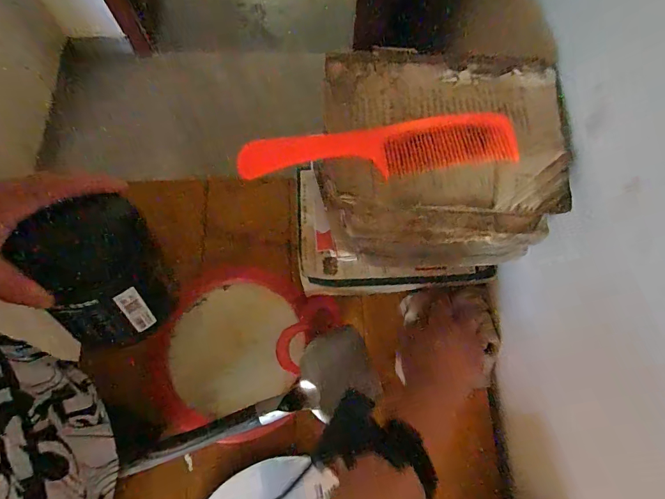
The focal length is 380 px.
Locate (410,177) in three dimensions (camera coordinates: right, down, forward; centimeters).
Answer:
(6.3, -5.8, 30.6)

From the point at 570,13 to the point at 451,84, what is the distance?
1.338 feet

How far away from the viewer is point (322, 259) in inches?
18.17

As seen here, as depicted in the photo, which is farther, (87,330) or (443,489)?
(443,489)

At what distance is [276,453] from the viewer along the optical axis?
426mm

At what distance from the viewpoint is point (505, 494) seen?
1.302 ft

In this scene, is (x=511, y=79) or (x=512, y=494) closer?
(x=511, y=79)

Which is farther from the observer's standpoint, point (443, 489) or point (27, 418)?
point (443, 489)

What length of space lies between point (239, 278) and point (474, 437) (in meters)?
0.344

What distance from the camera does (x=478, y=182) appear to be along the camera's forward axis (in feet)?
1.000

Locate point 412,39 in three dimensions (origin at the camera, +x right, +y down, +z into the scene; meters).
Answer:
(0.121, -0.316, 0.577)

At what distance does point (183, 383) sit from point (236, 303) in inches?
4.30

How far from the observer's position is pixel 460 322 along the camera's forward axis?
0.471m

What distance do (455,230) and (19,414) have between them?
35.4cm

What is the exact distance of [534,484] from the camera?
39.0 cm

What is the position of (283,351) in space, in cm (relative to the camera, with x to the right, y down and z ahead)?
(-5.7, 12.0, 44.2)

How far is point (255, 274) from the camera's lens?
484mm

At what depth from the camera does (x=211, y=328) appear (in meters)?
0.470

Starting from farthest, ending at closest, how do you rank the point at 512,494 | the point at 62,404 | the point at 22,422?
the point at 512,494
the point at 62,404
the point at 22,422

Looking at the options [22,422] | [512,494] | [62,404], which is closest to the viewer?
[22,422]

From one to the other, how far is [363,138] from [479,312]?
0.285 meters

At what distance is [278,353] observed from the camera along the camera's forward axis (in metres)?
0.442

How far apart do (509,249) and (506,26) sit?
14.43 inches
